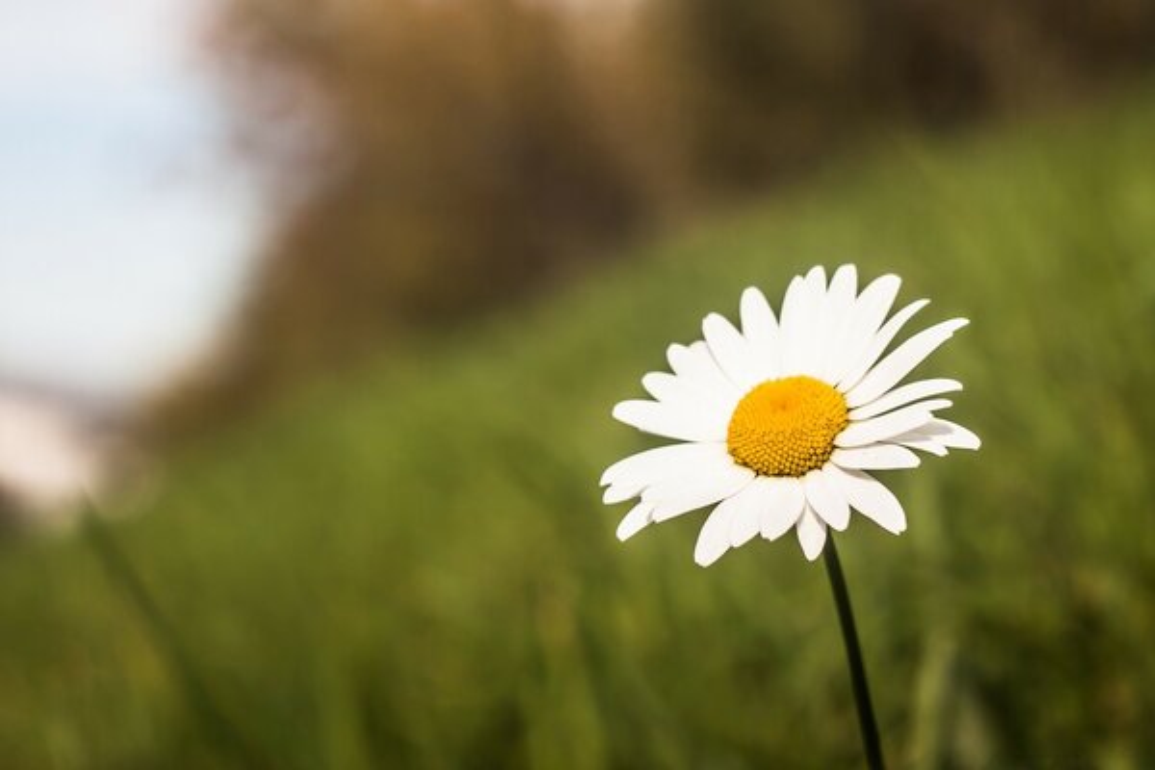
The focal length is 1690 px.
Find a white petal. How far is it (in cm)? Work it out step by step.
Location: (901, 362)
Edge pixels: (847, 405), (963, 318)
Size in pixels = sqrt((963 - 847)**2 + (405 - 318)**2) = 145 px
Actual size ~ 1.8 cm
Distance = focal length * actual size / size in pixels = 1690 * 1.8 / 145 = 21.0 cm
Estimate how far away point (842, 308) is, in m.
0.224
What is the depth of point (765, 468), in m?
0.214
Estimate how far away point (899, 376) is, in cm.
20.6
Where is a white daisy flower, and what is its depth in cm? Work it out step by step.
Location: (786, 416)
Edge pixels: (605, 501), (963, 324)
Size in pixels = sqrt((963 - 605)**2 + (501 - 324)**2) = 399 px
Actual size ~ 5.1 cm
Distance = focal length * actual size / size in pixels = 1690 * 5.1 / 399 = 21.6 cm
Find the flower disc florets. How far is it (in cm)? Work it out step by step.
Location: (786, 426)
Edge pixels: (728, 447), (846, 403)
Size in pixels = sqrt((846 - 728)**2 + (447 - 403)**2) = 126 px
Actual size ~ 1.6 cm
Distance = focal length * actual size / size in pixels = 1690 * 1.6 / 126 = 21.5 cm
